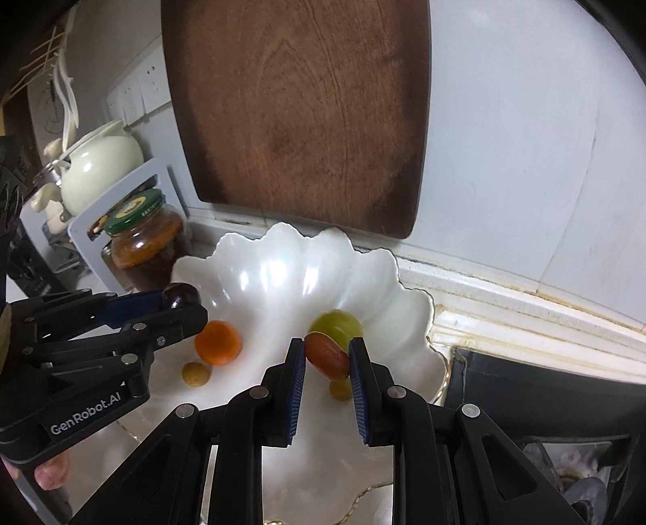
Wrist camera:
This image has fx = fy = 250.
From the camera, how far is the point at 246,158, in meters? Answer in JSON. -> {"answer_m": 0.211}
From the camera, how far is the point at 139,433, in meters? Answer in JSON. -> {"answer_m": 0.164}
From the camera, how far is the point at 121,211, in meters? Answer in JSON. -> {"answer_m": 0.206}
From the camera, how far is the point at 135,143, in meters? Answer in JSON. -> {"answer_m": 0.252}
